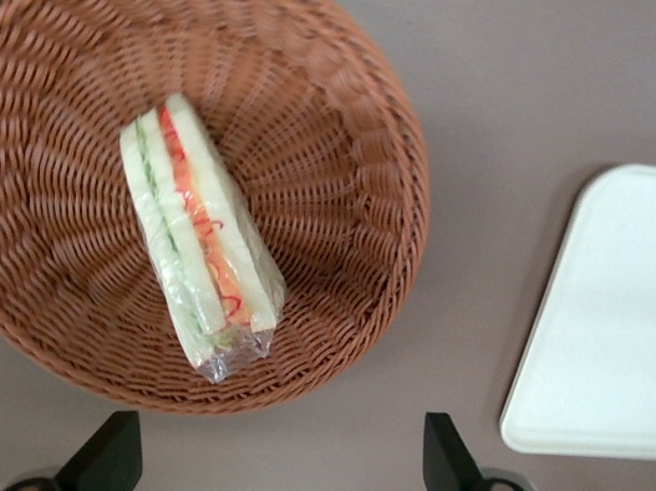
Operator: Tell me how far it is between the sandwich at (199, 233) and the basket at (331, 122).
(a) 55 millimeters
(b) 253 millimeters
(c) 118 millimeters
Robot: c
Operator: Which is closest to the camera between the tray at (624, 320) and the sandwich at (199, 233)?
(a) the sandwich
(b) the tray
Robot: a
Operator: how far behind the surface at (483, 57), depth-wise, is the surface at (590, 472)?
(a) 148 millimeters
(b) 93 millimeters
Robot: a
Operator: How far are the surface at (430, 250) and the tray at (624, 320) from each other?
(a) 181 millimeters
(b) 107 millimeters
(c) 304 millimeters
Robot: a
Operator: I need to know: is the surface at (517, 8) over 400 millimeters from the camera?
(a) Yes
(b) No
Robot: b
